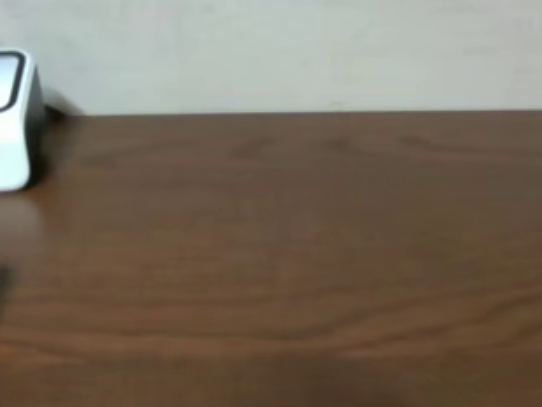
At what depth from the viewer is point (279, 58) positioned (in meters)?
0.587

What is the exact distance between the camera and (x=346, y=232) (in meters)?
0.422

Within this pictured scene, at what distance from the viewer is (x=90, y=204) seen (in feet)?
1.496

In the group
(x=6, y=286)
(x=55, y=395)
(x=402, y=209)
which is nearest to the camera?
(x=55, y=395)

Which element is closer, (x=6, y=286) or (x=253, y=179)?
(x=6, y=286)

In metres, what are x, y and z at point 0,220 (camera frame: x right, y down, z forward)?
(-0.210, 0.013, 0.436)

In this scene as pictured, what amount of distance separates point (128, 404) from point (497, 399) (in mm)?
189

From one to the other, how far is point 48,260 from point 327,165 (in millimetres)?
248

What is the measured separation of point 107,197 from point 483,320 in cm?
29.7

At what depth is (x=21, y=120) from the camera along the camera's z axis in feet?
1.478

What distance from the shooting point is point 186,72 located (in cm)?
59.1

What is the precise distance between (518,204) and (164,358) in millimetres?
304

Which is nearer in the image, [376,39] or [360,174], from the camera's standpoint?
[360,174]

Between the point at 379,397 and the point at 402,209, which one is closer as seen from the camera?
the point at 379,397

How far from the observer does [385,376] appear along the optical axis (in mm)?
306

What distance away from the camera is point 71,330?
0.334m

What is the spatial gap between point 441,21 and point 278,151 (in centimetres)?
21.5

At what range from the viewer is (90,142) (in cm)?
55.1

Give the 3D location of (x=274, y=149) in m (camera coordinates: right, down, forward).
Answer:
(0.003, -0.050, 0.536)

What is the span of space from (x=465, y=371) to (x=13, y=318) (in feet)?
0.871

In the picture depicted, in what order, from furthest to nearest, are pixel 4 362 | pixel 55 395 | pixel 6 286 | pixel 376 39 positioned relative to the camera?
pixel 376 39 → pixel 6 286 → pixel 4 362 → pixel 55 395

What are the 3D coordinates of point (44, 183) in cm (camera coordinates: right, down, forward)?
(-19.5, -1.7, 48.4)

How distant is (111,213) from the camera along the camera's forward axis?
17.45 inches
